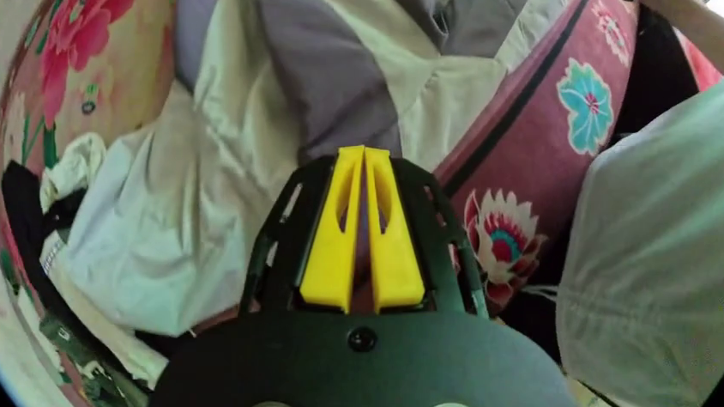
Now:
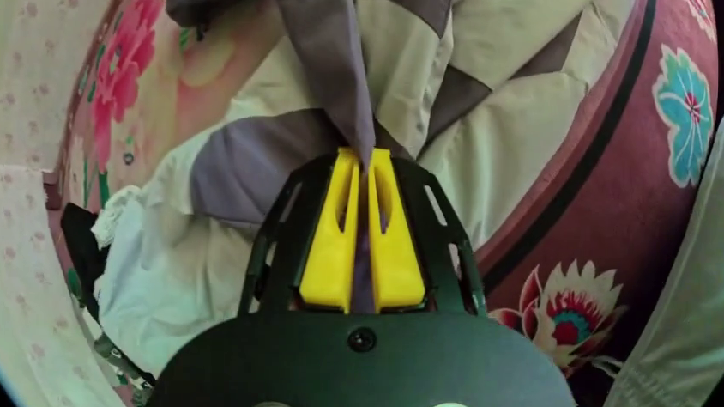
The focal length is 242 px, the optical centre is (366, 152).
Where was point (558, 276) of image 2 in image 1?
[489, 200]
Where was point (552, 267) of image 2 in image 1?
[484, 192]
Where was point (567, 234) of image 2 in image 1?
[492, 169]
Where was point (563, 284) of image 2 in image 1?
[493, 206]
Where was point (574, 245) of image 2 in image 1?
[497, 176]
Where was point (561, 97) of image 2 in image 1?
[491, 76]
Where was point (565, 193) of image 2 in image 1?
[490, 140]
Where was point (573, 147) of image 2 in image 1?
[494, 111]
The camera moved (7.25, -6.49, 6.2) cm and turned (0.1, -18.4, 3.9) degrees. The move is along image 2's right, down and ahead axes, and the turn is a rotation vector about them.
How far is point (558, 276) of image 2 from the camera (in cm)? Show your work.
Match in image 1: (489, 200)
Lens distortion: too large to triangulate
Depth ≈ 16.1 cm
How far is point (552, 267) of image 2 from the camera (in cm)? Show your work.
Match in image 1: (484, 192)
Lens distortion: too large to triangulate
Depth ≈ 16.4 cm
